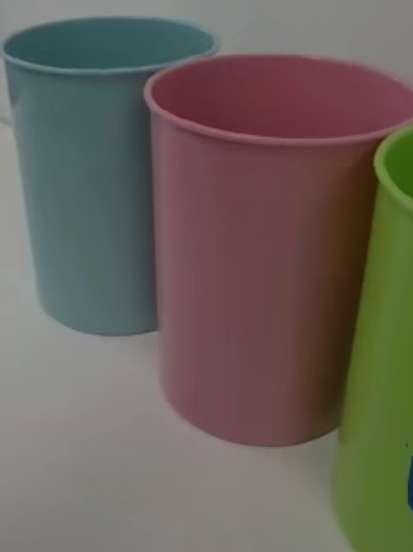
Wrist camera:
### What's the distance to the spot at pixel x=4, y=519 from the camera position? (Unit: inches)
Around 16.2 inches.

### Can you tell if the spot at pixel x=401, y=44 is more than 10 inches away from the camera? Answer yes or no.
Yes.

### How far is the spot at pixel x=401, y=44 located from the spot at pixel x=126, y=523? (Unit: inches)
Around 15.4 inches.

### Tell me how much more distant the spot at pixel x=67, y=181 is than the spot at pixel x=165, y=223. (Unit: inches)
Around 2.8 inches.

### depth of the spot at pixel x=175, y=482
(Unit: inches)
Around 17.4 inches.

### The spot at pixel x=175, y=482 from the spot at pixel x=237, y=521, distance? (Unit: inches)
Around 1.9 inches.

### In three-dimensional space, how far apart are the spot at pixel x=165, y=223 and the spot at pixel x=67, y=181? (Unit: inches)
Around 4.3 inches.

